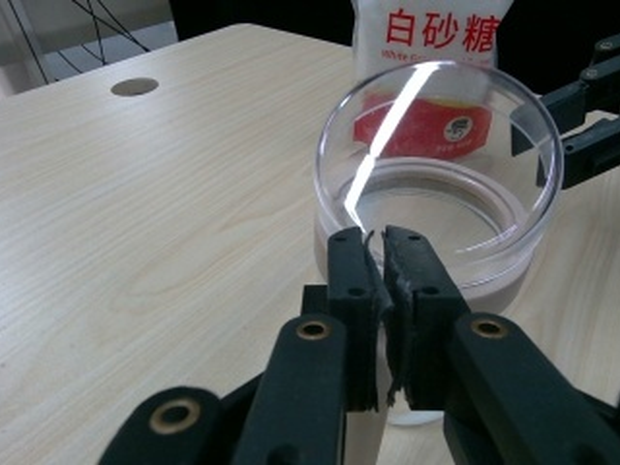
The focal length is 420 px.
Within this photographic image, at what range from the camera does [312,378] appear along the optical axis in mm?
57

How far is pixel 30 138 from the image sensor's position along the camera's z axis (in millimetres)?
387

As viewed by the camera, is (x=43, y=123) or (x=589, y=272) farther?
(x=43, y=123)

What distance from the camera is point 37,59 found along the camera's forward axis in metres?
1.234

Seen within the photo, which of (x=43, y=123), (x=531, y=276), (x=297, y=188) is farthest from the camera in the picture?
(x=43, y=123)

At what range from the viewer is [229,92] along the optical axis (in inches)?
17.96

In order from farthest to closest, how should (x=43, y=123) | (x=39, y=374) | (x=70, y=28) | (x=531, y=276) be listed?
(x=70, y=28) → (x=43, y=123) → (x=531, y=276) → (x=39, y=374)

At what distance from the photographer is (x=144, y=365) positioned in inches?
8.53

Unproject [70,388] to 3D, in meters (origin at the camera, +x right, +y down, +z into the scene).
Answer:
(-0.114, 0.075, 0.209)

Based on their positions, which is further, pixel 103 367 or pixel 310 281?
pixel 310 281

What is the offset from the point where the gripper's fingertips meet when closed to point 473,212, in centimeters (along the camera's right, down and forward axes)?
(3.9, -1.5, 2.9)

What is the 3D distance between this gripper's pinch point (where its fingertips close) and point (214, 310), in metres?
0.151

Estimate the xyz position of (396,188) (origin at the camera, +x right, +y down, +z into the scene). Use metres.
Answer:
(0.029, -0.015, 0.139)

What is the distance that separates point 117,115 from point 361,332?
418mm

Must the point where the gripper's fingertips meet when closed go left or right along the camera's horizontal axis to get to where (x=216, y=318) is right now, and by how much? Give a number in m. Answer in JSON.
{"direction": "left", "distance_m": 0.069}

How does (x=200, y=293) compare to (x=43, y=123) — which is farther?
(x=43, y=123)

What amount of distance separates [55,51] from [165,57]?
0.972 m

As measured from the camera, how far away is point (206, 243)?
0.282 meters

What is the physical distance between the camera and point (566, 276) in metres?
0.248

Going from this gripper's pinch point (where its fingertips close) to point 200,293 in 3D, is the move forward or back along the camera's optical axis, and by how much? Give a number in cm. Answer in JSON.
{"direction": "forward", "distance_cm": 13.7}

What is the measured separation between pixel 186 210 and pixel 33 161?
152 mm

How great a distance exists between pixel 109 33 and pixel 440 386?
1538mm

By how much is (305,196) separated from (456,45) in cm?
14.6

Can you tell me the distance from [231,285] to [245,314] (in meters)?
0.024

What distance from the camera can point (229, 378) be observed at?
209mm

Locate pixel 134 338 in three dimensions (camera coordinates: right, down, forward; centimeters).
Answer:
(-9.2, 5.6, 22.9)

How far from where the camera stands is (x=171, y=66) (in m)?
0.512
